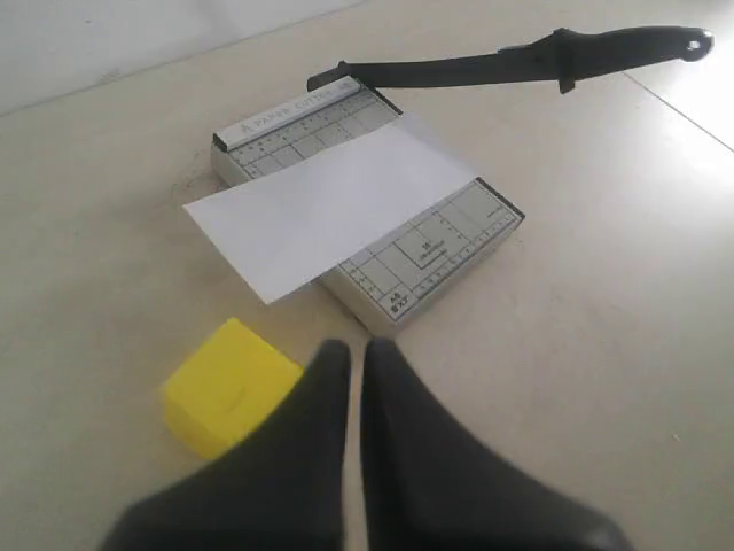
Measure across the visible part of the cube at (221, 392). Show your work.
Actual size ≈ 8.5 cm
Opposite edges: (179, 439), (267, 343)
Apparent size = √((267 − 179)² + (439 − 343)²) = 130 px
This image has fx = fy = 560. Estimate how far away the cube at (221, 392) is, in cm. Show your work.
Distance from the camera = focal length × actual size / apparent size = 560 × 8.5 / 130 = 36.6 cm
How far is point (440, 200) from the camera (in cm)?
51.4
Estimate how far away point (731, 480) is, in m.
0.44
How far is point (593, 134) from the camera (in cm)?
68.0
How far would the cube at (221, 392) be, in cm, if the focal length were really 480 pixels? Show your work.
Distance from the camera = focal length × actual size / apparent size = 480 × 8.5 / 130 = 31.4 cm
